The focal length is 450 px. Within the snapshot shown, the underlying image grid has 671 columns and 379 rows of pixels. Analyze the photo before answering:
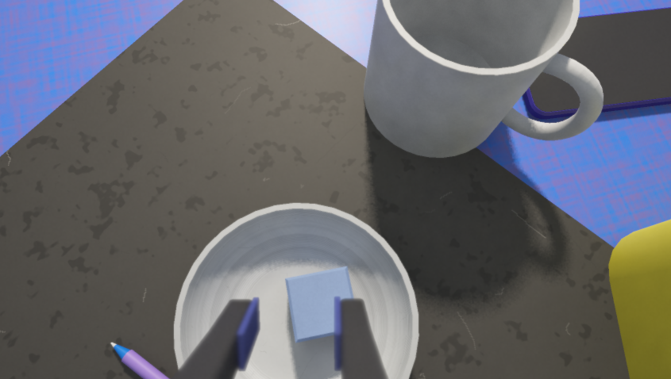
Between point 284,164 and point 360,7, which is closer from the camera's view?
point 284,164

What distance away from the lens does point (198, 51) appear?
0.987 feet

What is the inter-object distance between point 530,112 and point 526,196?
5.8 centimetres

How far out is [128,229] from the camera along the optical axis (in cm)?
26.3

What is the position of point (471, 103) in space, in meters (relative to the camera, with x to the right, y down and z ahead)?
(0.065, -0.041, 0.215)

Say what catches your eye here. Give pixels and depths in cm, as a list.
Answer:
- block (316, 301): 22.5 cm
- phone (615, 60): 29.9 cm
- mug (465, 97): 21.0 cm
- bowl (290, 252): 25.4 cm

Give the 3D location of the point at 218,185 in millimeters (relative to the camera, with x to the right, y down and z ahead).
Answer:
(-71, -2, 272)

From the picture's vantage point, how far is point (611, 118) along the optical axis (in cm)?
29.5

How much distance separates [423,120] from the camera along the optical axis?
0.24 meters

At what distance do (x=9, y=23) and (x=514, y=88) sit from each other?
329 millimetres

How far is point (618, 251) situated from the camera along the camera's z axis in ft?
0.85

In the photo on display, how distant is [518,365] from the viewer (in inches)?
9.63

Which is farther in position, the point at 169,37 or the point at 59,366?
the point at 169,37

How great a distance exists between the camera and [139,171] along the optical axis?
0.27 m

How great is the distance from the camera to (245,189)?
272 millimetres

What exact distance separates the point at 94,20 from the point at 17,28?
0.171 ft

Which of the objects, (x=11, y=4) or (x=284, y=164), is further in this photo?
(x=11, y=4)

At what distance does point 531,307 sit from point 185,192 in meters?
0.21
